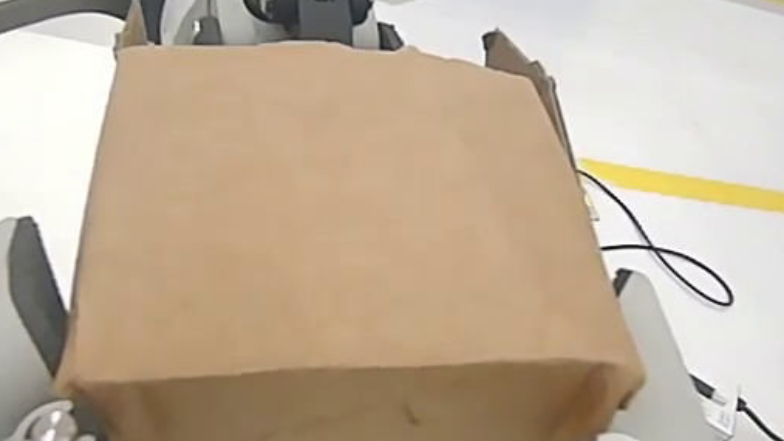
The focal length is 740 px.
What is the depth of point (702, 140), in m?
2.095
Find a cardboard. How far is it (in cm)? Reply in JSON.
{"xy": [351, 336], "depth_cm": 9.6}
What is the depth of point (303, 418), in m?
0.098
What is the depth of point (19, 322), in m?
0.093
